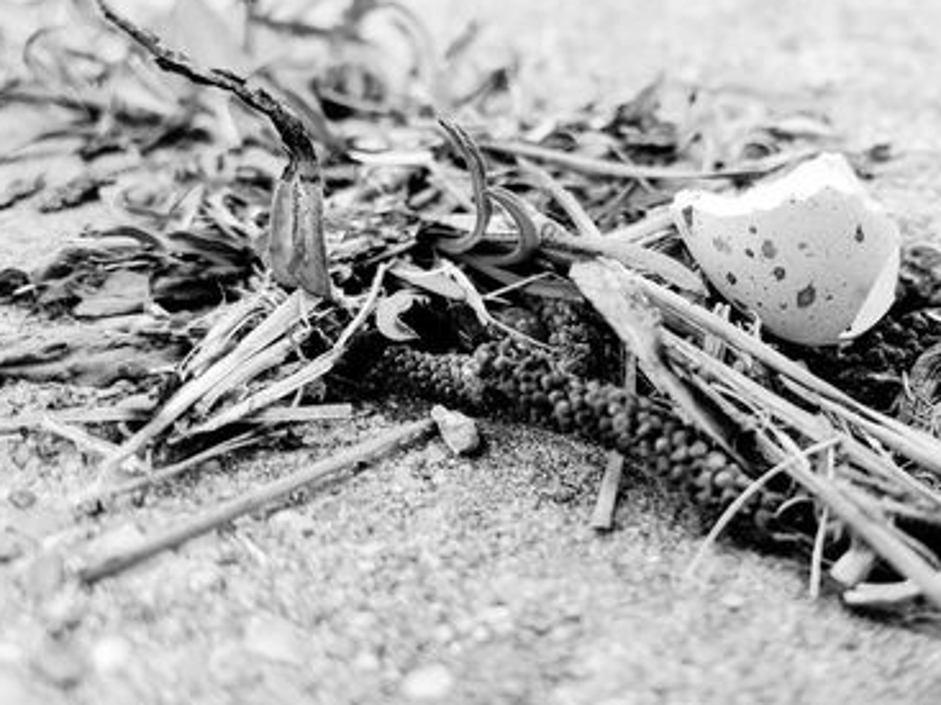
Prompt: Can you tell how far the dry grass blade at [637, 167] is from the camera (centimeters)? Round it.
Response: 21cm, roughly.

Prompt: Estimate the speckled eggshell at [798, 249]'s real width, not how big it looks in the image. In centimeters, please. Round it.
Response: That'd be about 2cm.

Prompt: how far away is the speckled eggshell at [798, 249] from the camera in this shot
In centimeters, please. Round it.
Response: That's 17cm.

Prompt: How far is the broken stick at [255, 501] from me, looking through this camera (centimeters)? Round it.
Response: Its depth is about 16cm.

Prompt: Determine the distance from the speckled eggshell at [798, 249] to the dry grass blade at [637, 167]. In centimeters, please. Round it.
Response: That's roughly 4cm.

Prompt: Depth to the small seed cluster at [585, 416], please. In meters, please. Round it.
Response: Roughly 0.17m from the viewpoint.

